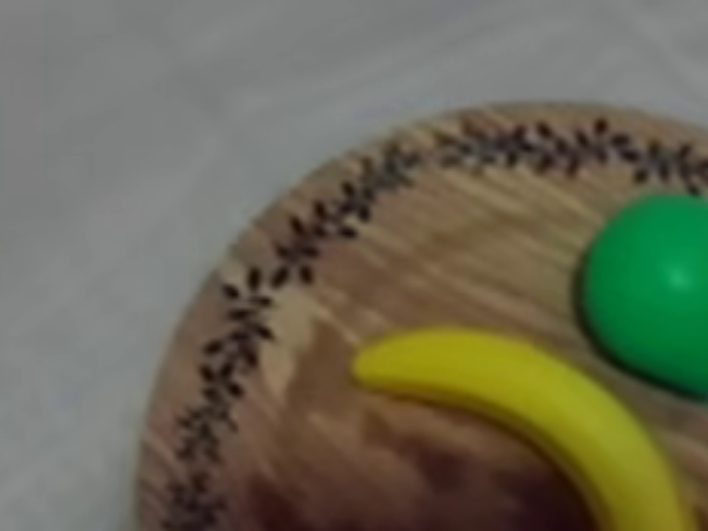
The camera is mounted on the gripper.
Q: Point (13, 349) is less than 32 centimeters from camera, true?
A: no
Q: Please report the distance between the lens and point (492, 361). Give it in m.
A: 0.402
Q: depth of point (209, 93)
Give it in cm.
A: 48.2
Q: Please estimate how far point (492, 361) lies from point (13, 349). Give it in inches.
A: 7.2
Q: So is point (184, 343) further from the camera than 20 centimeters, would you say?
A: yes
